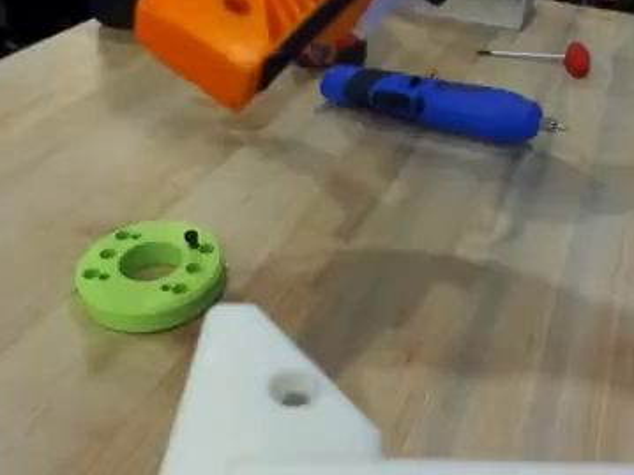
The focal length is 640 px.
Q: How far does the point at (18, 301) lie from the point of view of this shot?
A: 41.6 cm
Q: Find the depth of the point at (571, 22).
A: 82.8 cm
Q: What depth would a depth sensor at the camera report for the point at (440, 22)?
A: 81.7 cm
